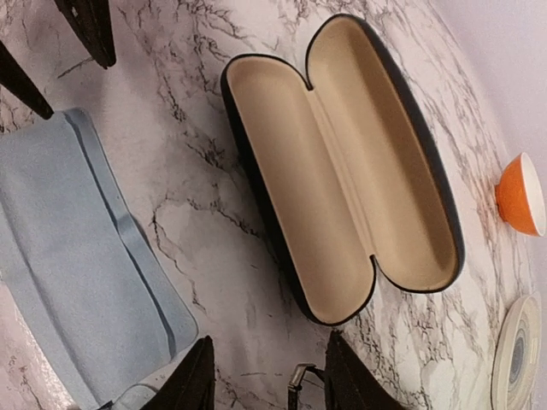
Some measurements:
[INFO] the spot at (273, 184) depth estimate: 16.5 centimeters
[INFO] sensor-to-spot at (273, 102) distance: 17.5 centimeters
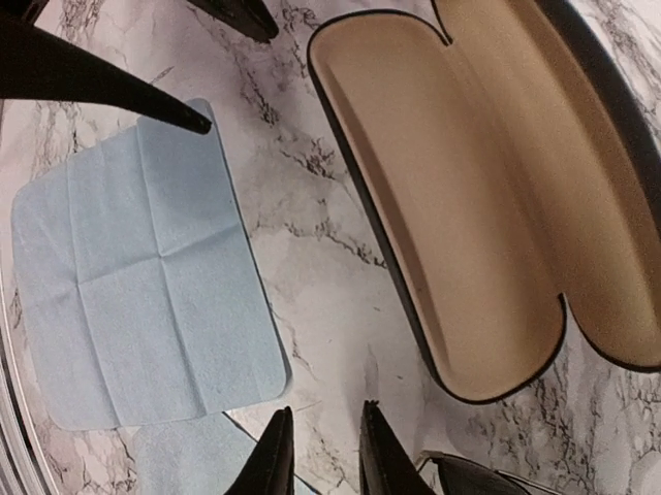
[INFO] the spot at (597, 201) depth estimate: 9.4 centimeters
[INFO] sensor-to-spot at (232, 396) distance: 13.2 centimeters
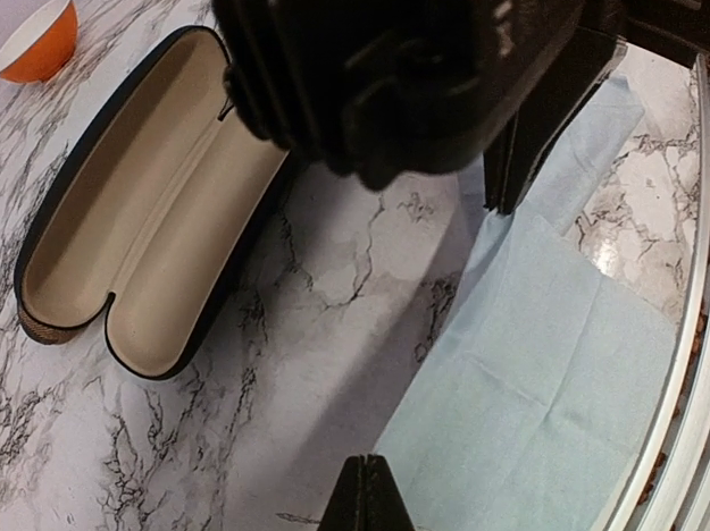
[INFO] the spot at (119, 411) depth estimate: 16.5 centimeters
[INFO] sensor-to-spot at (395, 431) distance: 14.4 centimeters
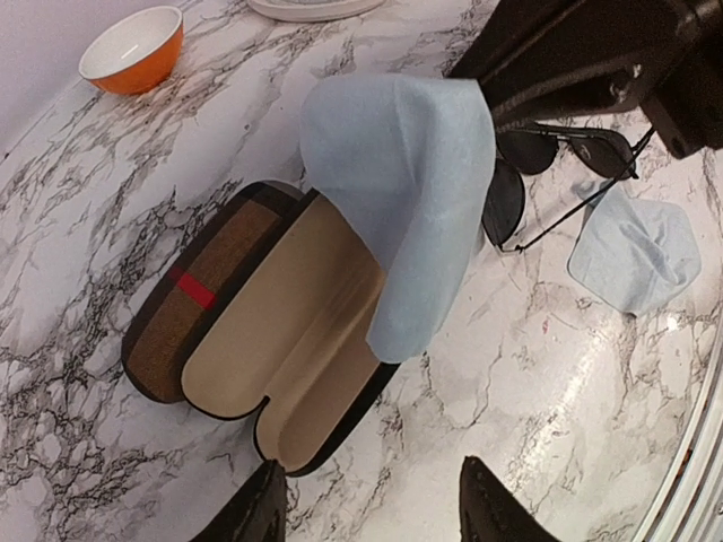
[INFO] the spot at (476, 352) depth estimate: 22.6 centimeters
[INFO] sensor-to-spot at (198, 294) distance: 20.0 centimeters
